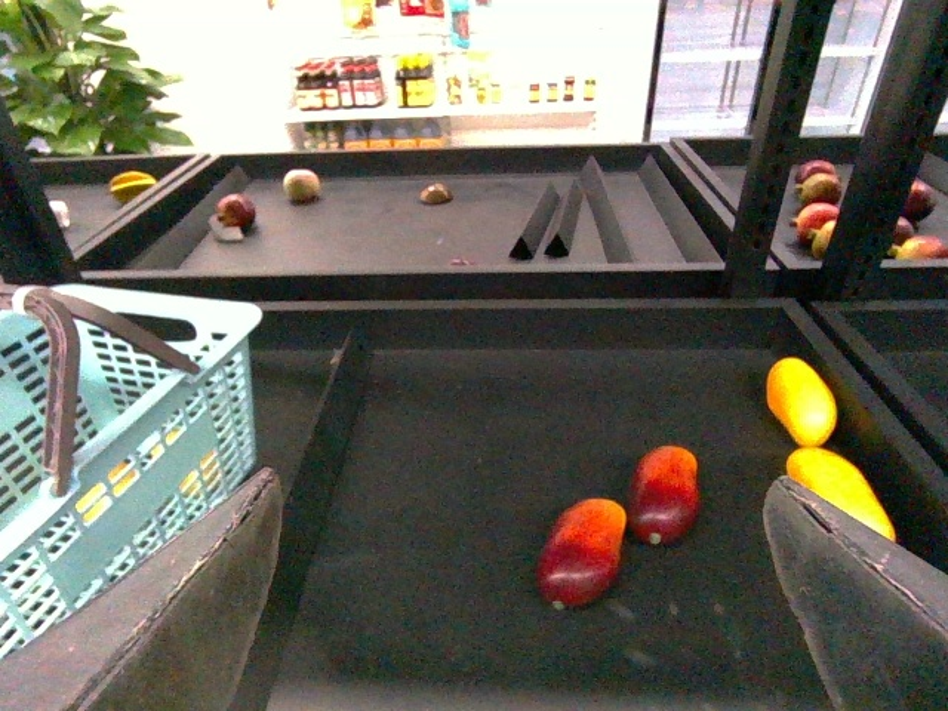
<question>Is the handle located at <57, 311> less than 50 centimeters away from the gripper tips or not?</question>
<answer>Yes.</answer>
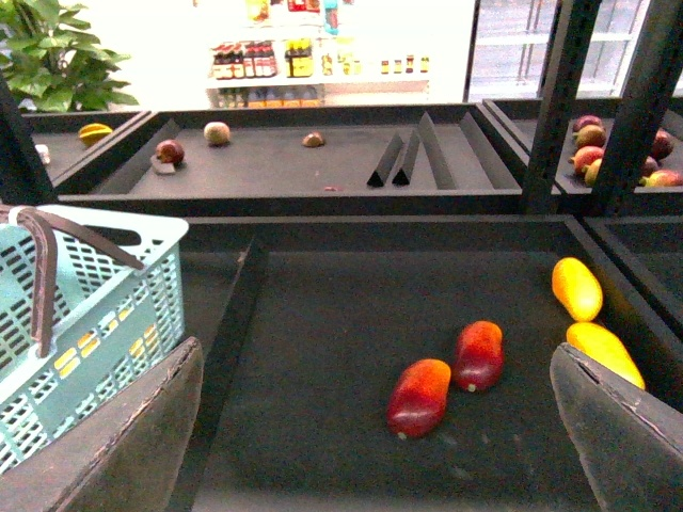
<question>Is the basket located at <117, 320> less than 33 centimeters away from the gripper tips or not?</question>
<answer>No.</answer>
